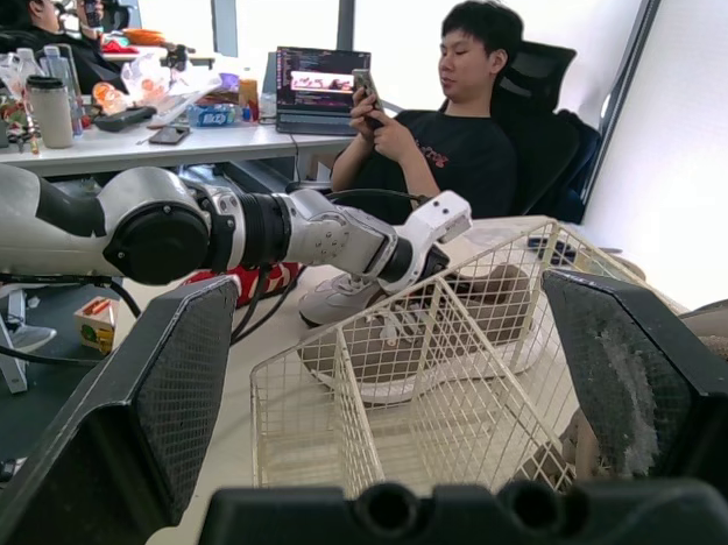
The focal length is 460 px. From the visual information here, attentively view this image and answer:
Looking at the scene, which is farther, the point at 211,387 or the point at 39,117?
the point at 39,117

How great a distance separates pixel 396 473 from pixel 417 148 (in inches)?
32.41

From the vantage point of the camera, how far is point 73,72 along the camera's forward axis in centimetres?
124.2

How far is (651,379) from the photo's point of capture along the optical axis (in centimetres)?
6.6

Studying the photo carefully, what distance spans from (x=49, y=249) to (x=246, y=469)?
0.762 feet

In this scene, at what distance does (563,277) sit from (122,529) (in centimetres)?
8.6

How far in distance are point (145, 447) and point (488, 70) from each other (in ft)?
4.01

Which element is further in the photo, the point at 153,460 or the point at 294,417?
the point at 294,417

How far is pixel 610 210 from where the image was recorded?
1.03m

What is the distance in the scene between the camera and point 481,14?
1.06 m

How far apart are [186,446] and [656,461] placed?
0.07 meters

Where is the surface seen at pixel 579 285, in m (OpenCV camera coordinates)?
(0.041, 0.003, 0.086)

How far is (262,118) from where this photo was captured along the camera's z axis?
1.54 meters

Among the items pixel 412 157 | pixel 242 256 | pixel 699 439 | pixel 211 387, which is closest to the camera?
pixel 699 439

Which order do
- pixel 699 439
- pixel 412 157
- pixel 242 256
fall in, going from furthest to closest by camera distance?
pixel 412 157 > pixel 242 256 > pixel 699 439

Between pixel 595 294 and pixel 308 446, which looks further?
pixel 308 446

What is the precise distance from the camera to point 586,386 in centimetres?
8.4

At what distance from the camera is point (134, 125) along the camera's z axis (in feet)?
4.42

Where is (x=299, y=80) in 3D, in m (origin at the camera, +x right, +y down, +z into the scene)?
(-0.209, -0.624, 1.474)

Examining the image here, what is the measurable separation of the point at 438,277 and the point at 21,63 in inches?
56.29

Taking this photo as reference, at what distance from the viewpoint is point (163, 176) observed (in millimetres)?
319

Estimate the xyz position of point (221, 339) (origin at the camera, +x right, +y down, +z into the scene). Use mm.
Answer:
(-29, 14, 93)

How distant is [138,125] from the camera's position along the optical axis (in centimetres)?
135.7
